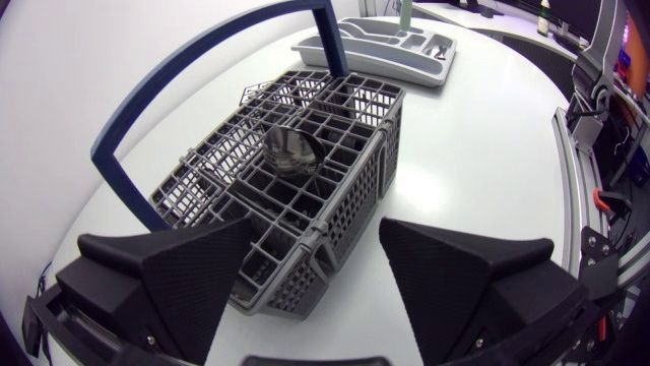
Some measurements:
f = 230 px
depth of the round metal spoon bowl at (293, 151)
Report lengths in inches.

5.6 in

The spot at (438, 89) — depth? Report lengths in inches.

15.0 in

From where the camera is, is the spot at (274, 24) the more distant one compared to the spot at (427, 298)? Yes or no?

yes

Out of the spot at (250, 230) and the spot at (214, 306), which is closer in?

the spot at (214, 306)

Give me the range from the camera to the spot at (304, 26). Report lengths in inches.

34.5 in

Does the spot at (163, 117) lie beyond 10 in of the camera? Yes or no?

yes

